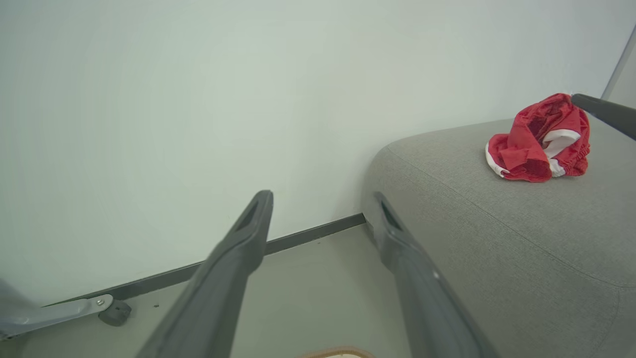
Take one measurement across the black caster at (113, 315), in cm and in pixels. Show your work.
True span ≈ 6.4 cm
Opposite edges: (106, 323), (126, 303)
Span in the image = √((126 - 106)² + (323 - 303)²) = 28 px
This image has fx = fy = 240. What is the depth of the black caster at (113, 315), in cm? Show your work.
Depth = focal length × true span / span in the image = 240 × 6.4 / 28 = 54.9 cm
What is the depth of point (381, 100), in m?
0.635
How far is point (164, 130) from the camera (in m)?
0.463
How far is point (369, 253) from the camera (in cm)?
74.0
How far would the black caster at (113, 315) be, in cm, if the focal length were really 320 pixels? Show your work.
Depth = focal length × true span / span in the image = 320 × 6.4 / 28 = 73.1 cm
